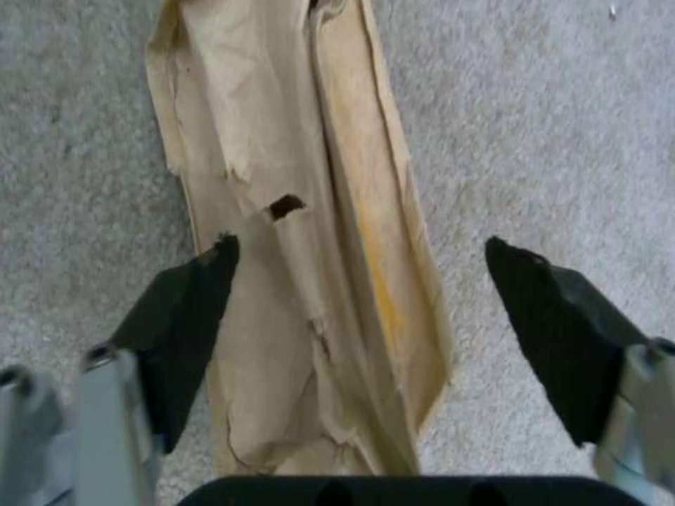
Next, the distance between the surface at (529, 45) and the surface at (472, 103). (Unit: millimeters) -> Somewhere around 55mm.
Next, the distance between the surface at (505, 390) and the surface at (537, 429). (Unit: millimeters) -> Somewhere around 44mm.
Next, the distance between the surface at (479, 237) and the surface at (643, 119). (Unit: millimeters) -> Somewhere around 177mm.
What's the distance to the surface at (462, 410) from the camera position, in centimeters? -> Around 21.1cm.
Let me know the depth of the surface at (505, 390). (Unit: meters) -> Somewhere near 0.226m.
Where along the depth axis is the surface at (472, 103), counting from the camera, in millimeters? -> The surface at (472, 103) sits about 205mm away.
